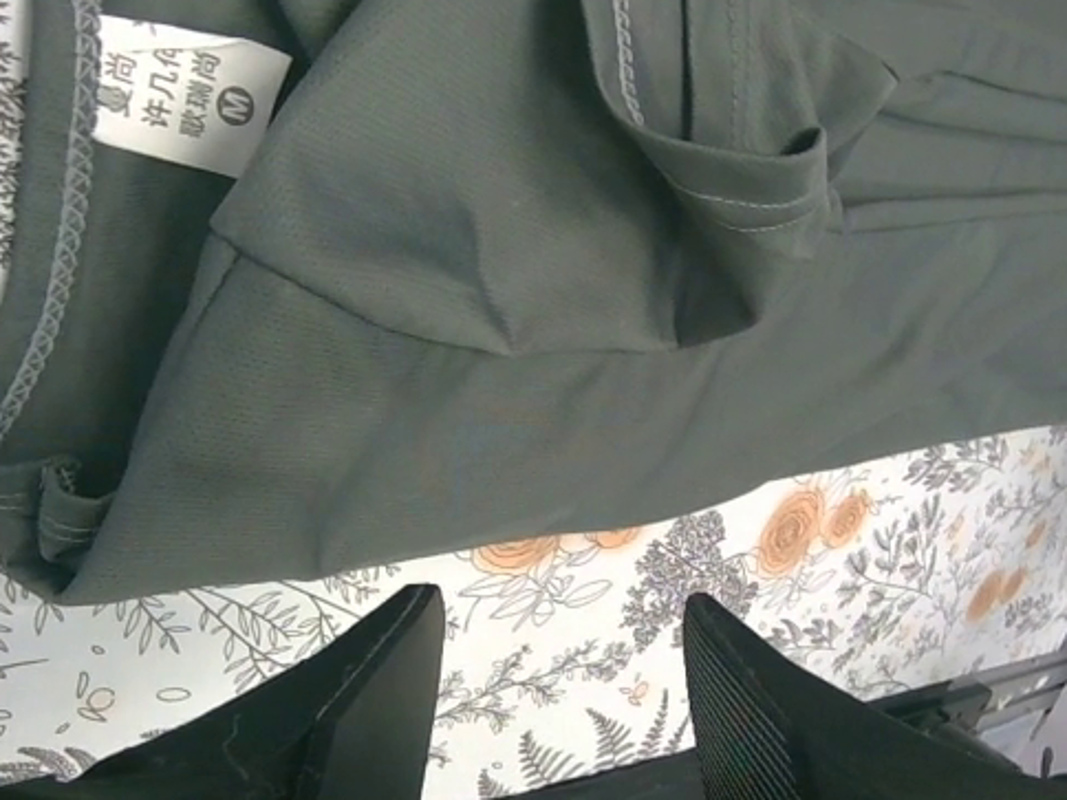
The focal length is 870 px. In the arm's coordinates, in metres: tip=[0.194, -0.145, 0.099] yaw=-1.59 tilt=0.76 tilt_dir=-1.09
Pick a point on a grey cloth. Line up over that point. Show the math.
Grey cloth: at (583, 247)
Going straight down, the gripper lands at: (368, 466)
Gap right in the picture ≈ 0.064 m
Gap up in the picture ≈ 0.038 m
Picture right, in the arm's axes = (cos(yaw), sin(yaw)) = (cos(-1.59), sin(-1.59)) = (-0.019, -1.000)
Picture up, in the arm's axes = (-sin(yaw), cos(yaw)) = (1.000, -0.019)
Move = gap right × picture right + gap up × picture up = 0.064 × (-0.019, -1.000) + 0.038 × (1.000, -0.019) = (0.037, -0.065) m
Target = tip + move = (0.194, -0.145) + (0.037, -0.065) = (0.231, -0.210) m
Length of the move = √(0.037² + (-0.065)²) = 0.075 m
Lined up to begin with (within 0.02 m)? 0.075 ≥ 0.02, so no
